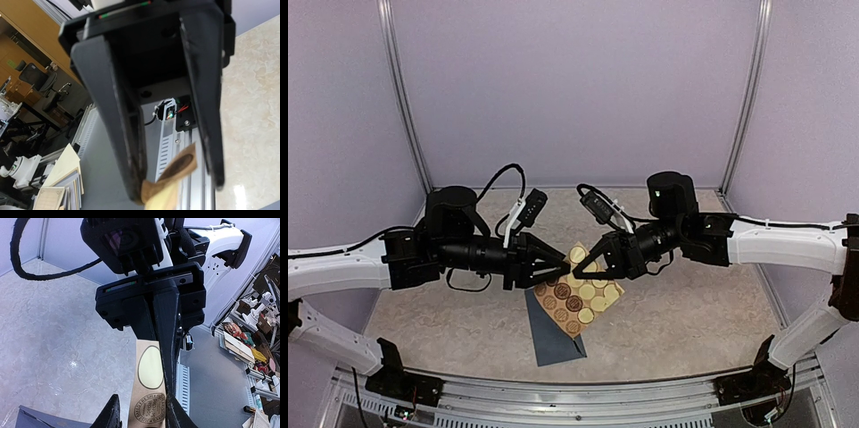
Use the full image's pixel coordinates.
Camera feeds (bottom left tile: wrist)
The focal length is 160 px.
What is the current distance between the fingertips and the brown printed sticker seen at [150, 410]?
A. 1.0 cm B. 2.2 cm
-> A. 1.0 cm
